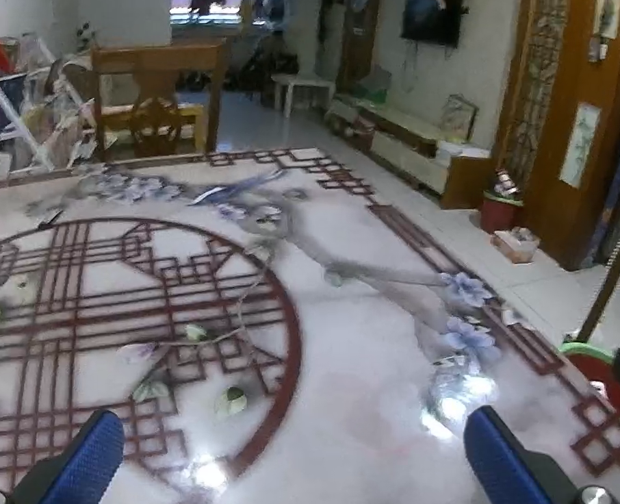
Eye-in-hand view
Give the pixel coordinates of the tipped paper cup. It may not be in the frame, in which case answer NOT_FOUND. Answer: NOT_FOUND
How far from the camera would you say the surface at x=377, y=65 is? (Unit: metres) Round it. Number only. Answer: 3.8
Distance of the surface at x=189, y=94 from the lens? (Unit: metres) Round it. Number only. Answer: 4.8
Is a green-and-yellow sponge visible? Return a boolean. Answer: false
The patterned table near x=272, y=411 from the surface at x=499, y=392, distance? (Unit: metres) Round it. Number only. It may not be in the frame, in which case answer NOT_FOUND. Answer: 0.2
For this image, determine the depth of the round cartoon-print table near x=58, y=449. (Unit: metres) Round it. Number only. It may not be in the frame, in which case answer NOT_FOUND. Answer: NOT_FOUND
